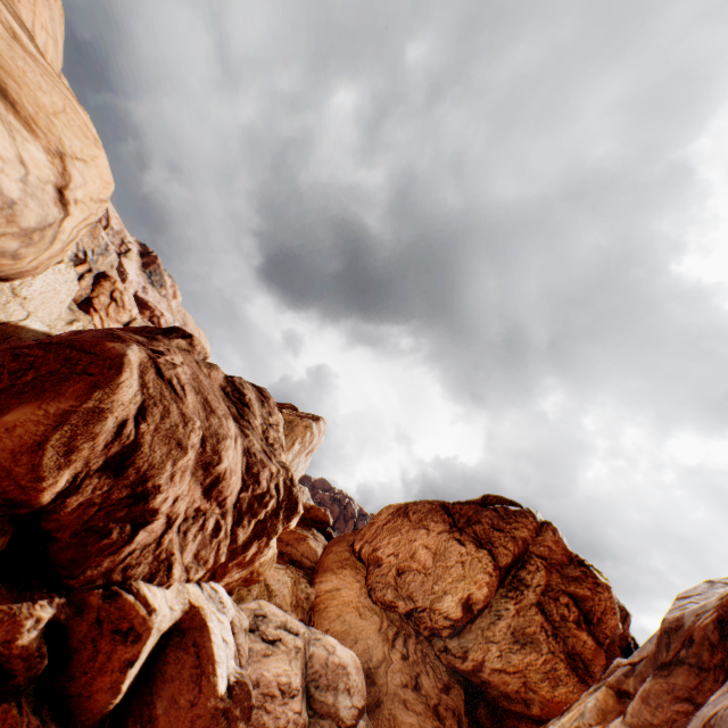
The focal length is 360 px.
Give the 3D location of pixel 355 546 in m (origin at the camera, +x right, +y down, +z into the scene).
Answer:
(-0.83, 17.85, 35.59)

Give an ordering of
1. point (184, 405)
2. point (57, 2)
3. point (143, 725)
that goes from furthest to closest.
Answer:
point (184, 405)
point (143, 725)
point (57, 2)

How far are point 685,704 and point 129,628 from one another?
563 inches

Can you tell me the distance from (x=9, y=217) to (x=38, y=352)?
13504 mm

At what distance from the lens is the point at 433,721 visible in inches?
1066

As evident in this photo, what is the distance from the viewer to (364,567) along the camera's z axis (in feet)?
114

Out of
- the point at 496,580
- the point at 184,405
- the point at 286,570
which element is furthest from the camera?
the point at 286,570

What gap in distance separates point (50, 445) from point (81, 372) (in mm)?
2802

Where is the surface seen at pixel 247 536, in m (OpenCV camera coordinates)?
(-5.88, 8.68, 18.34)

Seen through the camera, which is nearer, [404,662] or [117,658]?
[117,658]

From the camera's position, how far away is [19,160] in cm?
310

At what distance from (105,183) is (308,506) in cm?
4814

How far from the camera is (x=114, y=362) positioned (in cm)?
1324

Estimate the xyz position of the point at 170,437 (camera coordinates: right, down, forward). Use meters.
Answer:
(-7.60, 2.87, 14.26)

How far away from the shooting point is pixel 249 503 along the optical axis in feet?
61.4

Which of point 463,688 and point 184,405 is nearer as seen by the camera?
point 184,405

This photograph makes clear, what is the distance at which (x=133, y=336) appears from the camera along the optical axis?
17.7m

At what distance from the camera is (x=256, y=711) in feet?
66.1

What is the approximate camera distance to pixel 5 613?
10125 mm

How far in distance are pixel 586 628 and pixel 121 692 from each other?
27439mm

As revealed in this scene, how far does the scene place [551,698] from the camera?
910 inches

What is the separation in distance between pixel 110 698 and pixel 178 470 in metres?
6.74

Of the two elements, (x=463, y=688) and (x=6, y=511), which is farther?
(x=463, y=688)
